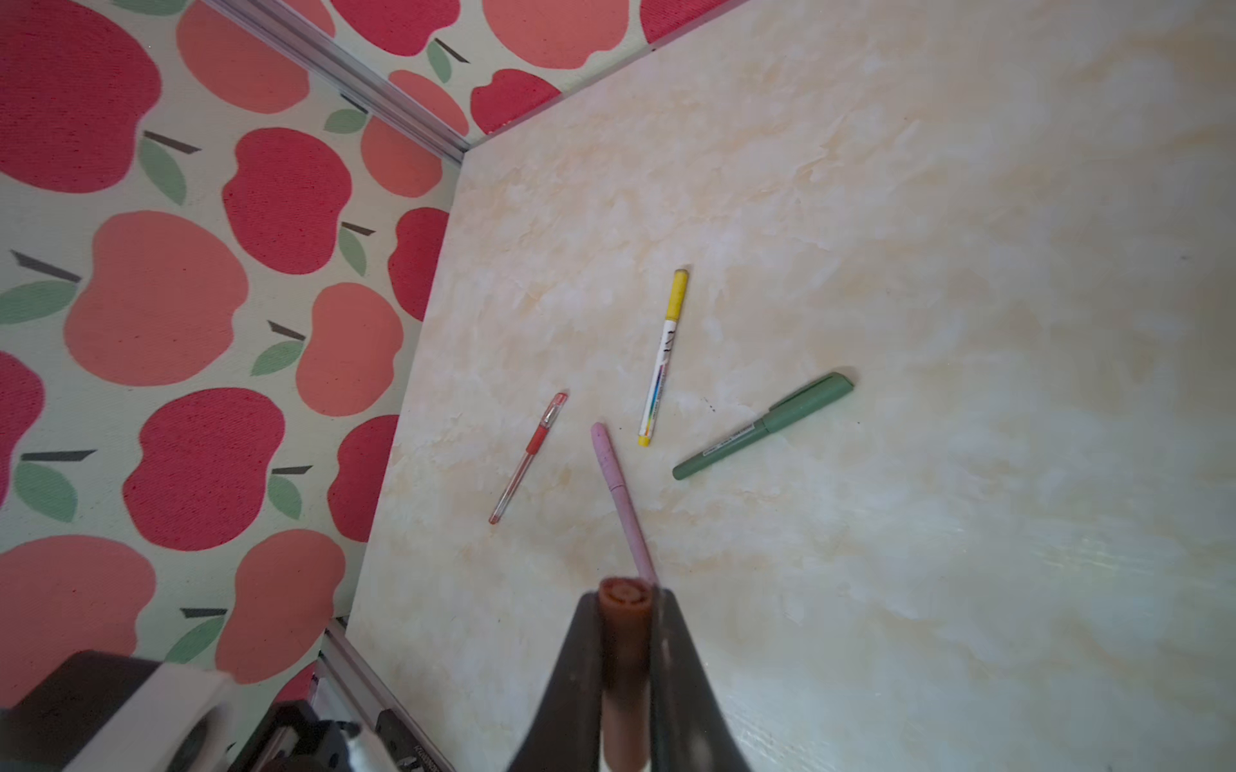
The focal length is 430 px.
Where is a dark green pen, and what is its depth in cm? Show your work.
Location: (826, 390)
Edge pixels: (672, 472), (846, 379)
Span in pixels = √((846 − 672)² + (472 − 379)²) = 197 px
True span ≈ 13.5 cm
Depth = focal length × true span / span in pixels = 430 × 13.5 / 197 = 29.5 cm
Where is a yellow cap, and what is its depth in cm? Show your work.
Location: (680, 275)
Edge pixels: (672, 319), (682, 269)
Span in pixels = √((682 − 672)² + (319 − 269)²) = 51 px
True span ≈ 4.1 cm
Depth = focal length × true span / span in pixels = 430 × 4.1 / 51 = 34.6 cm
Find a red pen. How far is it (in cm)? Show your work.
Location: (560, 397)
Edge pixels: (490, 523), (562, 392)
Span in pixels = √((562 − 490)² + (523 − 392)²) = 149 px
True span ≈ 15.3 cm
Depth = focal length × true span / span in pixels = 430 × 15.3 / 149 = 44.2 cm
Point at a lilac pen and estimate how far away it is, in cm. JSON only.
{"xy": [602, 446], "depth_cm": 37.3}
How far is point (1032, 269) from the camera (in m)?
0.230
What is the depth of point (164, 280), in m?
0.503
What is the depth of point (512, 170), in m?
0.604
